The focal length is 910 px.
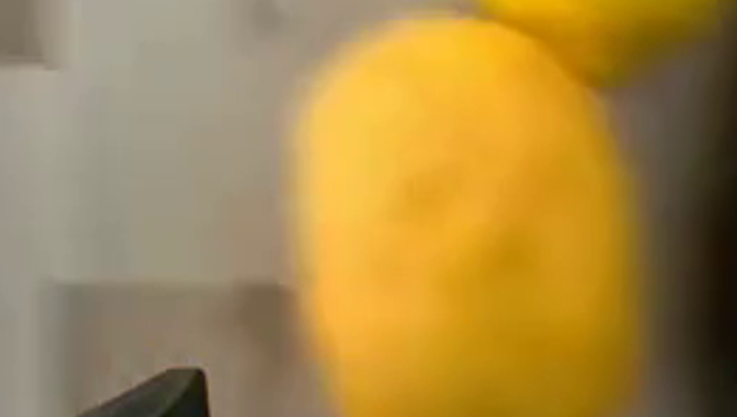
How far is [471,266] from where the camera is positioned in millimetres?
126

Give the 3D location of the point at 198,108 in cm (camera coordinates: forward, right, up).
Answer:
(17.5, -3.2, 1.9)

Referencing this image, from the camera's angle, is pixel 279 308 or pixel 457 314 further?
pixel 279 308

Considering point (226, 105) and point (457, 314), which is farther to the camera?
point (226, 105)

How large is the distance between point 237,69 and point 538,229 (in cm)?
7.4

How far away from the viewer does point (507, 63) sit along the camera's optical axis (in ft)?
0.441

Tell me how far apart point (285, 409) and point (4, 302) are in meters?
0.056

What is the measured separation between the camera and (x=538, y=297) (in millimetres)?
127

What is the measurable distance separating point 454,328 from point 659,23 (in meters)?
0.059

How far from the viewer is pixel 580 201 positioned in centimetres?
13.0

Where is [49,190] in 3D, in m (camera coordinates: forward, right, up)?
(0.174, -0.059, 0.003)

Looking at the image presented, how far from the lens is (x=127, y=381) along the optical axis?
0.174m

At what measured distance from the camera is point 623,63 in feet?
0.500

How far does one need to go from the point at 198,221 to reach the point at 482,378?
7.1 centimetres

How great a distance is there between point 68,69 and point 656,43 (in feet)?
0.348

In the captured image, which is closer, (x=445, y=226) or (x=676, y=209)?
(x=445, y=226)

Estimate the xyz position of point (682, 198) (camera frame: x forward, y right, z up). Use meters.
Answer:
(0.178, 0.062, 0.002)

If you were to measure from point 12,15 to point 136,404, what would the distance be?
0.106m

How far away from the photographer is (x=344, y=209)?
0.131m

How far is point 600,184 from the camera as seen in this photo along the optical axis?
132 mm

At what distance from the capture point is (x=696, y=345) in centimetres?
17.7
